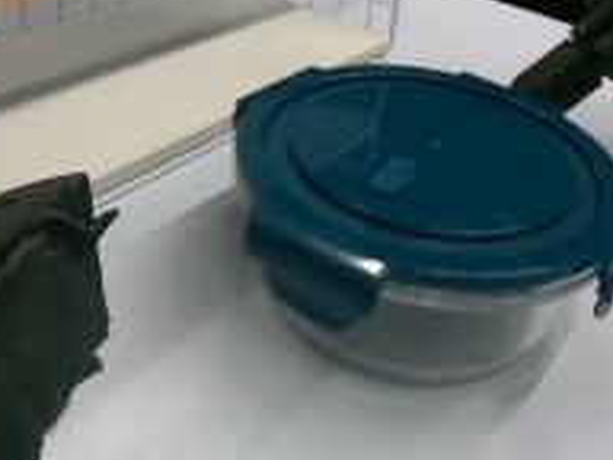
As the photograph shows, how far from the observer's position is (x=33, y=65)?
398 millimetres

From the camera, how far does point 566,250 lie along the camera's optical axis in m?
0.214

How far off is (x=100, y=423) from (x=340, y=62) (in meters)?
0.283

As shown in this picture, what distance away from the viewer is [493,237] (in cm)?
21.7

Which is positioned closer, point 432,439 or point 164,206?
point 432,439

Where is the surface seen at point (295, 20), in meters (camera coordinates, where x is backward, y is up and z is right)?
(-0.493, 0.151, -0.007)

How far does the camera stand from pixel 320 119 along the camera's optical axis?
0.266 metres

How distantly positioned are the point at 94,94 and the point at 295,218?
0.685 feet

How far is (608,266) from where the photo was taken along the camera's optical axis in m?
0.212

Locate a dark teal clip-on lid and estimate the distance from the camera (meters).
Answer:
(426, 180), 0.238 meters

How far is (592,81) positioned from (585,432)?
0.526 feet

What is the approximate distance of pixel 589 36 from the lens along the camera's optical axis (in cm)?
31.2

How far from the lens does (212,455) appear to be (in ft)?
0.745

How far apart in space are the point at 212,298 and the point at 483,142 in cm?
12.4

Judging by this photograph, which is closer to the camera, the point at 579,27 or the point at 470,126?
the point at 470,126

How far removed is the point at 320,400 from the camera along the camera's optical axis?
24.6cm

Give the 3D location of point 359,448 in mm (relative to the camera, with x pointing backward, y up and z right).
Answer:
(-232, -71, 18)

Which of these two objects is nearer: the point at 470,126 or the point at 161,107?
the point at 470,126
